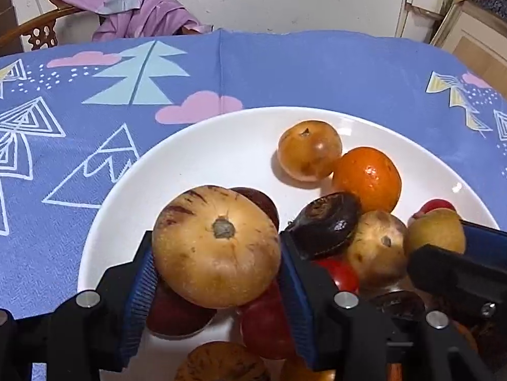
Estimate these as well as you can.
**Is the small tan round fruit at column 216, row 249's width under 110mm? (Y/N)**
Y

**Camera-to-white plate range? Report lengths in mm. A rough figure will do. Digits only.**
219

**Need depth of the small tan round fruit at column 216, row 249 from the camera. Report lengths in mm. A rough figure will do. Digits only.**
98

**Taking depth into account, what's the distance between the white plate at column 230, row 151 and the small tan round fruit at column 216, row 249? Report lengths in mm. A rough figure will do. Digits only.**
127

